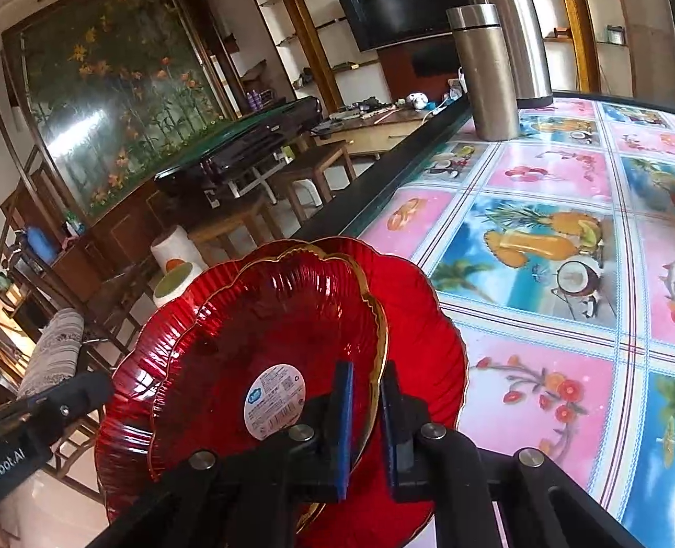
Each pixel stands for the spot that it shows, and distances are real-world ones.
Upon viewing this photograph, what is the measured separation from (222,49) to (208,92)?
1.767 ft

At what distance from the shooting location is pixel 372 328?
0.12 m

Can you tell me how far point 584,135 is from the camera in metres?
0.30

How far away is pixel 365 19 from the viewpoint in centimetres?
194.0

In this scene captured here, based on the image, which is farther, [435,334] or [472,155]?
[472,155]

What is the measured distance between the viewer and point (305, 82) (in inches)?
106.84

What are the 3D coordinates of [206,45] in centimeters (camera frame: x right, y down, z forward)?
(-140.4, -237.2, 252.0)

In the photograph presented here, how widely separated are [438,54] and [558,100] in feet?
6.75

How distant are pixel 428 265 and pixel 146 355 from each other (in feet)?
0.66

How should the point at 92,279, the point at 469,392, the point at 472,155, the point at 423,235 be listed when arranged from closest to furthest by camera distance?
the point at 469,392 → the point at 423,235 → the point at 472,155 → the point at 92,279

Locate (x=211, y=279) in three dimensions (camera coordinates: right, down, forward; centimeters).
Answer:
(-8.4, 0.3, 20.2)

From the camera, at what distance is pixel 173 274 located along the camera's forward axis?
1.36 m

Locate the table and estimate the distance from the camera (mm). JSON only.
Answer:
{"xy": [562, 251], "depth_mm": 181}

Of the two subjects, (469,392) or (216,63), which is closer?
(469,392)

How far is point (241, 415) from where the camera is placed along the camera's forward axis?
156 mm

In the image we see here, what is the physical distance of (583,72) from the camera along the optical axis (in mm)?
1345

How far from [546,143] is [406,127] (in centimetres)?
209.4

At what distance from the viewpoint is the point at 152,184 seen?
93.42 inches
